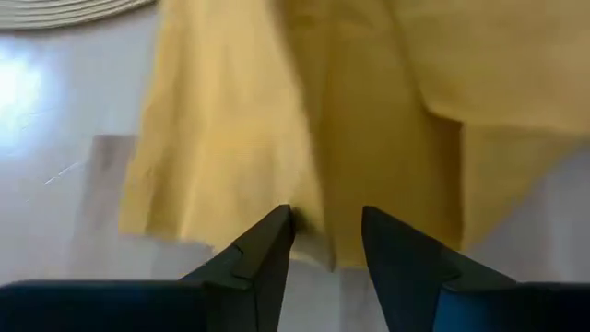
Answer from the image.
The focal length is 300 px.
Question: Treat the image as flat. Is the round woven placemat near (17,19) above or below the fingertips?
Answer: Above

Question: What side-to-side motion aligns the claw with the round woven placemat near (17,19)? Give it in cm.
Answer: Left by 18.0 cm

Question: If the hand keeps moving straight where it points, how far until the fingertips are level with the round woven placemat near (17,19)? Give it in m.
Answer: 0.103 m

